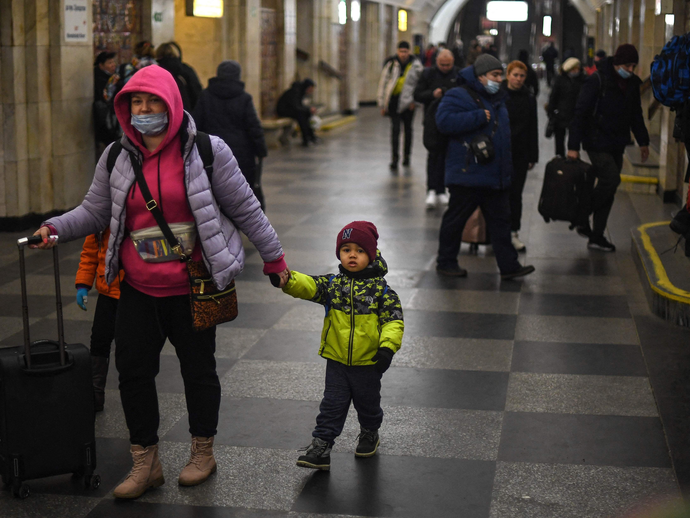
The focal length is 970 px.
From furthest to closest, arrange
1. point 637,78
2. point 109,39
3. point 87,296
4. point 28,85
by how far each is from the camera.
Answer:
point 109,39, point 28,85, point 637,78, point 87,296

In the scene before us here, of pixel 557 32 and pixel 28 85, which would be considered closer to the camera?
pixel 28 85

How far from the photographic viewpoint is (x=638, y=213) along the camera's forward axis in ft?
34.2

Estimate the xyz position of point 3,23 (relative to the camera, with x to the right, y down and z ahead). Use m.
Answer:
(-3.25, -2.24, 9.21)

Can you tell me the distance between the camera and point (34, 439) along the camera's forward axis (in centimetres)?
364

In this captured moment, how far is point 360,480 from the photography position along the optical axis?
389cm

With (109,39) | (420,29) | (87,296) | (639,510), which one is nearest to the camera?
(639,510)

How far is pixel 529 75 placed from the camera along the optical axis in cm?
1350

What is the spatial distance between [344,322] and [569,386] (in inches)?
63.1

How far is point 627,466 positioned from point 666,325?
2266 mm

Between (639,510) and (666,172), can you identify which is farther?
(666,172)

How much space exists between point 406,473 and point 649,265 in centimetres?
359

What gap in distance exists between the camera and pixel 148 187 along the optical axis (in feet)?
11.7

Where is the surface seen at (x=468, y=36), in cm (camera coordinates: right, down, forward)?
(864, -1547, 6723)

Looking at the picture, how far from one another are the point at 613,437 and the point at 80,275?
2.46 meters

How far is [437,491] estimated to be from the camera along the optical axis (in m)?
3.78

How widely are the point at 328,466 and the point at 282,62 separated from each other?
15820 millimetres

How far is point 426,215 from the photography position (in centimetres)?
1041

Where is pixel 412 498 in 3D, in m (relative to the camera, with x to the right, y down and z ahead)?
(0.26, 0.92, 3.72)

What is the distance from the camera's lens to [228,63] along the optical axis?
8542mm

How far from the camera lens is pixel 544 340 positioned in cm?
581

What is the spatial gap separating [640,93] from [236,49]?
26.7ft

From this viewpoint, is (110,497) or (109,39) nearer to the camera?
(110,497)
